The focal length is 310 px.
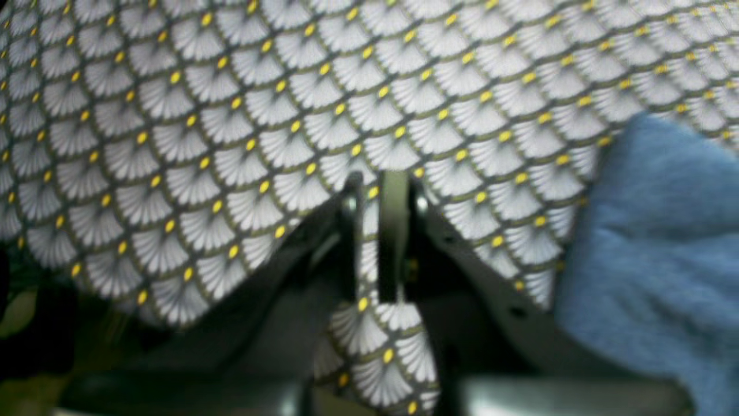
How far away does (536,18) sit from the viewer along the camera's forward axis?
0.647 ft

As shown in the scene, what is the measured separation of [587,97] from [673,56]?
6.6 cm

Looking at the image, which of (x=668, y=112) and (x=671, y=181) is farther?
(x=668, y=112)

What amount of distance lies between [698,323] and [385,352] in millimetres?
158

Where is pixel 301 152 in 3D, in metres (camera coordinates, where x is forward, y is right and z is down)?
(0.184, -0.043, -0.034)

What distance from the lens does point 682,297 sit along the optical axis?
0.16 meters

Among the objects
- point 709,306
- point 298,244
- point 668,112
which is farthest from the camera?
point 668,112

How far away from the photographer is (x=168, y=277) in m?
0.17

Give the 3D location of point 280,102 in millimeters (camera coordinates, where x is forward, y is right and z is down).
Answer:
(188, -57, -65)

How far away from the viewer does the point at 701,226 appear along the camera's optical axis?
15.3 cm

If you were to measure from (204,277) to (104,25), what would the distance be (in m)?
0.17

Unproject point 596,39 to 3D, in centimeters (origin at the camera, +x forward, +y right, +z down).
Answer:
(19.6, 14.0, -10.8)

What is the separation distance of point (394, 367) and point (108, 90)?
0.23 metres

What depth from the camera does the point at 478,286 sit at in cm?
6.8

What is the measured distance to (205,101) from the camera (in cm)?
18.7

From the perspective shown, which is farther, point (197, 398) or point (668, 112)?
point (668, 112)

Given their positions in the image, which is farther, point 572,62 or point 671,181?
point 572,62

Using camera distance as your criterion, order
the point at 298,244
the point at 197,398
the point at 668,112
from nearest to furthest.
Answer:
1. the point at 197,398
2. the point at 298,244
3. the point at 668,112

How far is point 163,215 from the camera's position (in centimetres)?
17.7

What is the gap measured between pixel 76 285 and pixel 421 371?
194mm

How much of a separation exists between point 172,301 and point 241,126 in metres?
0.10

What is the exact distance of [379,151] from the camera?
7.25 inches

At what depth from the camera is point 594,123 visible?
7.36 inches
